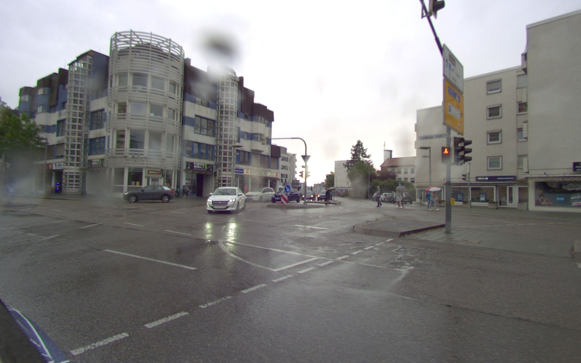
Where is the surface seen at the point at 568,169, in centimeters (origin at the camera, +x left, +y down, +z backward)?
(-2036, -86, -2339)

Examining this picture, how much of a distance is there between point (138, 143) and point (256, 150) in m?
17.3

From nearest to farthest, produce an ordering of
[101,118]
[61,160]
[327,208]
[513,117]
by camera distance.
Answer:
[327,208]
[513,117]
[101,118]
[61,160]

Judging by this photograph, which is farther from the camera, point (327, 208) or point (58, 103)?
point (58, 103)

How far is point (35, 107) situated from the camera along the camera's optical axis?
2007 inches

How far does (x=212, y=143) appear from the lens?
143 ft

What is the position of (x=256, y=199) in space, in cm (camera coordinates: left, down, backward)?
(348, 178, -3231)

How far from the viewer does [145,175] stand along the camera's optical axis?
34.1 metres

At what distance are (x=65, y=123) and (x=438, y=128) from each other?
5454 cm

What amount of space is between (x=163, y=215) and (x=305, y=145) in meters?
14.8

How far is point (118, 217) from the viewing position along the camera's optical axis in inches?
617

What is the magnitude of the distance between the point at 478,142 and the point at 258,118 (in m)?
30.4

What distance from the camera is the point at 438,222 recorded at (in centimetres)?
1420

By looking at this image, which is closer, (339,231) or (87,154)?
(339,231)

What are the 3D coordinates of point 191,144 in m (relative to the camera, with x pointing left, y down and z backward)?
(13.18, -4.79, -42.29)

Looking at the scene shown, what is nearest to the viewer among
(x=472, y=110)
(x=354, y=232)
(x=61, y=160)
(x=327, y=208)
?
(x=354, y=232)

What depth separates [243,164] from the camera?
1989 inches

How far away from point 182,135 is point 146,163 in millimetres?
7303

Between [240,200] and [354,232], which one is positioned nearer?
[354,232]

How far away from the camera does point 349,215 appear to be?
17.3m

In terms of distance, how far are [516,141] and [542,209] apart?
11680mm

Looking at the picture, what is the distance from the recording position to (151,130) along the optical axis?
34613 mm

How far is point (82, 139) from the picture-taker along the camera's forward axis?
40015 mm
